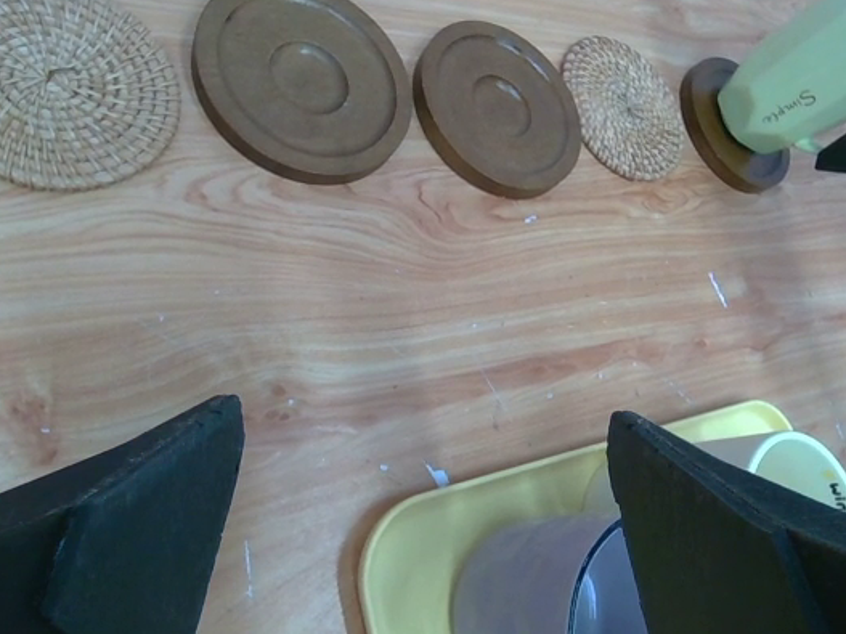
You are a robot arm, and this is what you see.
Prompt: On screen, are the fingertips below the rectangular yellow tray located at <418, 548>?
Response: no

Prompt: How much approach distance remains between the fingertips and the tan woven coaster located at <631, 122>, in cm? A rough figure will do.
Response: 30 cm

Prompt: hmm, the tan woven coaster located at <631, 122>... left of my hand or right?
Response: right

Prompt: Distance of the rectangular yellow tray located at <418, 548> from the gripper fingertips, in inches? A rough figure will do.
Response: 6 in

